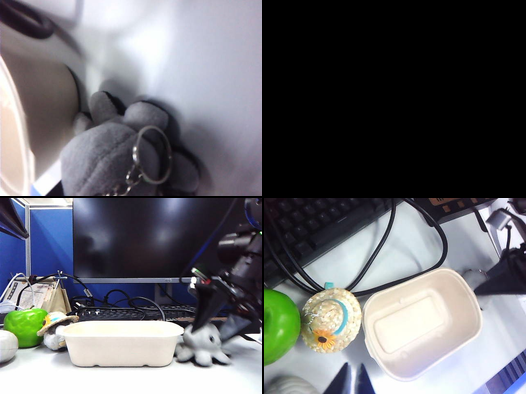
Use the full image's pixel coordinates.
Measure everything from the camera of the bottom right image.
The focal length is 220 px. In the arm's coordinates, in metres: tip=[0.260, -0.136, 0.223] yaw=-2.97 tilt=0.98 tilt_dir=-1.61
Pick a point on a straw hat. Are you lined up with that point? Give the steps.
Straw hat: pixel (331, 319)
Where the gripper would land, going straight down: (316, 375)
Error right in the image ≈ 0.002 m
Error up in the image ≈ 0.052 m
Image right, in the arm's axes = (cos(yaw), sin(yaw)) = (cos(-2.97), sin(-2.97)) = (-0.985, -0.171)
Image up, in the arm's axes = (-sin(yaw), cos(yaw)) = (0.171, -0.985)
Move = error right × image right + error up × image up = 0.002 × (-0.985, -0.171) + 0.052 × (0.171, -0.985) = (0.007, -0.052) m
Target = tip + move = (0.260, -0.136) + (0.007, -0.052) = (0.267, -0.188) m
Distance to move = √(0.007² + (-0.052)²) = 0.052 m
Lined up (within 0.02 m)? 0.052 ≥ 0.02, so no
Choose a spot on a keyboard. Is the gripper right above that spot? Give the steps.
Keyboard: pixel (313, 205)
Where the gripper would land, going straight down: (316, 375)
Error right in the image ≈ -0.038 m
Error up in the image ≈ 0.212 m
Image right, in the arm's axes = (cos(yaw), sin(yaw)) = (cos(-2.97), sin(-2.97)) = (-0.985, -0.171)
Image up, in the arm's axes = (-sin(yaw), cos(yaw)) = (0.171, -0.985)
Move = error right × image right + error up × image up = -0.038 × (-0.985, -0.171) + 0.212 × (0.171, -0.985) = (0.074, -0.202) m
Target = tip + move = (0.260, -0.136) + (0.074, -0.202) = (0.334, -0.338) m
Distance to move = √(0.074² + (-0.202)²) = 0.215 m
Lined up (within 0.02 m)? 0.215 ≥ 0.02, so no
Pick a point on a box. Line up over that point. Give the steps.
Box: pixel (410, 324)
Where the gripper would land, going straight down: (316, 375)
Error right in the image ≈ 0.130 m
Error up in the image ≈ 0.075 m
Image right, in the arm's axes = (cos(yaw), sin(yaw)) = (cos(-2.97), sin(-2.97)) = (-0.985, -0.171)
Image up, in the arm's axes = (-sin(yaw), cos(yaw)) = (0.171, -0.985)
Move = error right × image right + error up × image up = 0.130 × (-0.985, -0.171) + 0.075 × (0.171, -0.985) = (-0.115, -0.096) m
Target = tip + move = (0.260, -0.136) + (-0.115, -0.096) = (0.145, -0.232) m
Distance to move = √((-0.115)² + (-0.096)²) = 0.150 m
Already lined up (within 0.02 m)? 0.150 ≥ 0.02, so no
